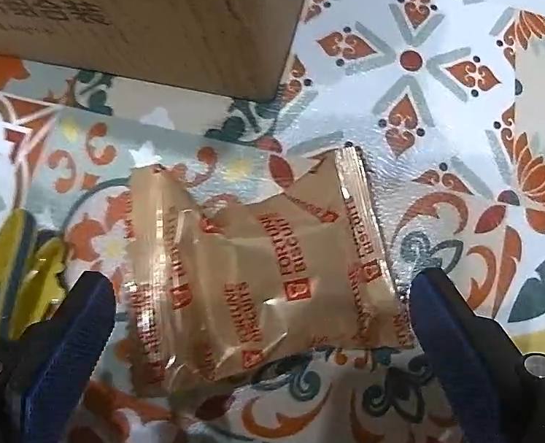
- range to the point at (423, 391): 14.0 centimeters.
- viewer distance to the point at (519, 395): 7.3 centimeters.
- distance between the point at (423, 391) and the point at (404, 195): 6.9 centimeters.
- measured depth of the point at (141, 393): 14.8 centimeters.
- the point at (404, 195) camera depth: 15.4 centimeters.
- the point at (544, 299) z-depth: 14.1 centimeters.
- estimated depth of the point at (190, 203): 13.1 centimeters.
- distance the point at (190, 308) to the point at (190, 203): 3.1 centimeters.
